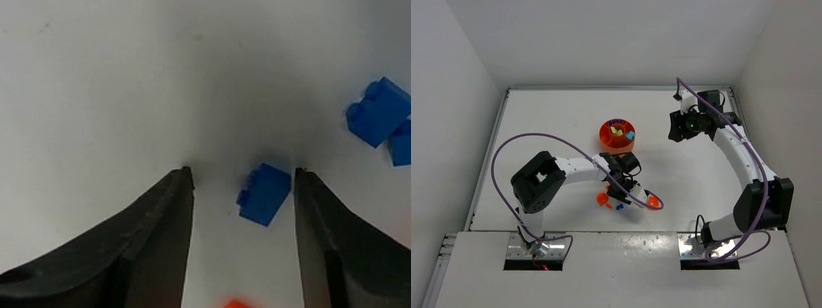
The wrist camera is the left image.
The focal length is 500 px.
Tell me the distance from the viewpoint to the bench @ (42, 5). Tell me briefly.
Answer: About 13.3 cm from the camera.
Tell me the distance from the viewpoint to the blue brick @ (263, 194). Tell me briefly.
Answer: About 14.9 cm from the camera.
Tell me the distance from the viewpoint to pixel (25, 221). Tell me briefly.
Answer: About 17.4 cm from the camera.
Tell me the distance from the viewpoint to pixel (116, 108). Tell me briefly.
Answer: About 14.6 cm from the camera.
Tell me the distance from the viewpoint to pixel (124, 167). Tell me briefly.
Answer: About 15.6 cm from the camera.
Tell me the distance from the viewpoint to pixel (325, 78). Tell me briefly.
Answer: About 13.1 cm from the camera.
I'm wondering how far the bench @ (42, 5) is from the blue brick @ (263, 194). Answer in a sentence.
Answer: The distance is about 7.9 cm.
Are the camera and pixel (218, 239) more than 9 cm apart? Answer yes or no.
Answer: yes
